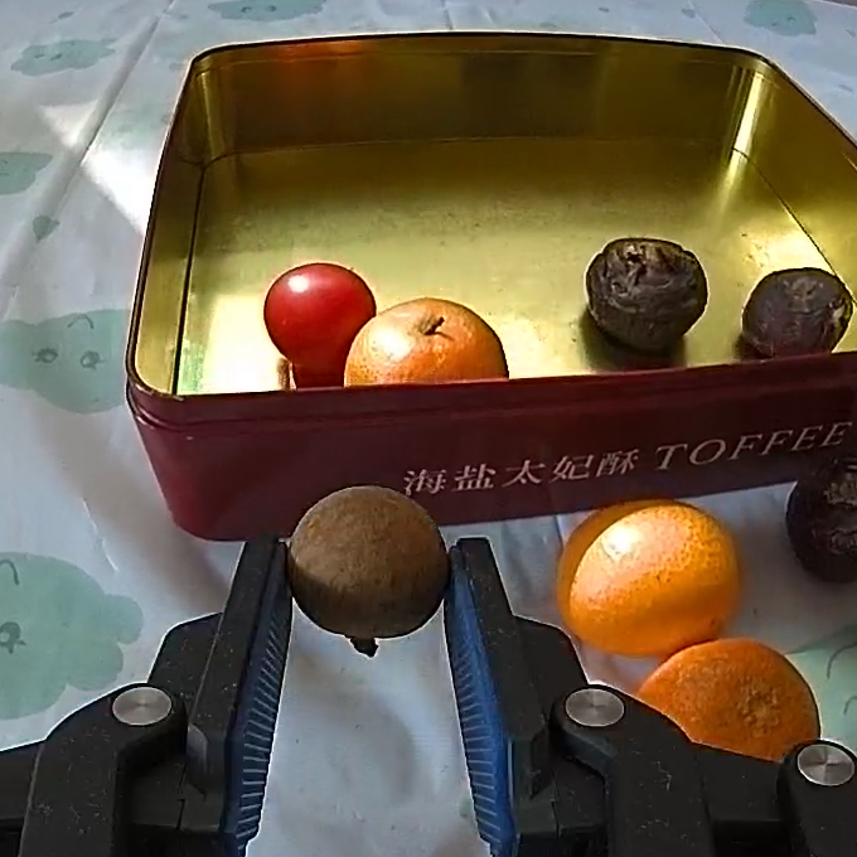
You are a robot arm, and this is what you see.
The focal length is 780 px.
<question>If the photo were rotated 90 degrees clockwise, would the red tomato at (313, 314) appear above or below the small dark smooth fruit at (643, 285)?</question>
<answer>Above</answer>
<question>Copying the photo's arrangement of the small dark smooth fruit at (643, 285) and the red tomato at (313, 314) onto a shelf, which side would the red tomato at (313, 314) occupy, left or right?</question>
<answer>Left</answer>
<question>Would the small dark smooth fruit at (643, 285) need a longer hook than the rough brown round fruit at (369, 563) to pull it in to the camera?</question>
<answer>Yes</answer>
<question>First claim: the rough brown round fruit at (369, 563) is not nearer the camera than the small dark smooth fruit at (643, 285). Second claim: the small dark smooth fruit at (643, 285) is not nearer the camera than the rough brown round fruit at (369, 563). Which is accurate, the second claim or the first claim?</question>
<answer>The second claim</answer>
